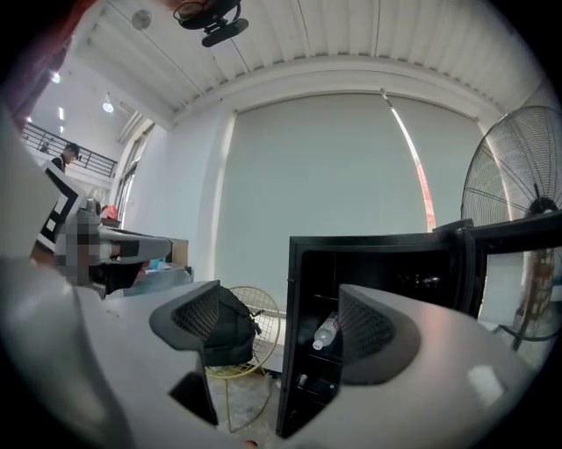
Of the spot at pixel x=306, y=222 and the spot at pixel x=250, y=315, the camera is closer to the spot at pixel x=250, y=315.
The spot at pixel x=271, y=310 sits 91 cm from the camera.
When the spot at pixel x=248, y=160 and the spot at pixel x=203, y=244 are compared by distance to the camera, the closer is the spot at pixel x=203, y=244.
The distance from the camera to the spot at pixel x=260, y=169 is 114 cm.
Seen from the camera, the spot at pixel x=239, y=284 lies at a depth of 104 cm.
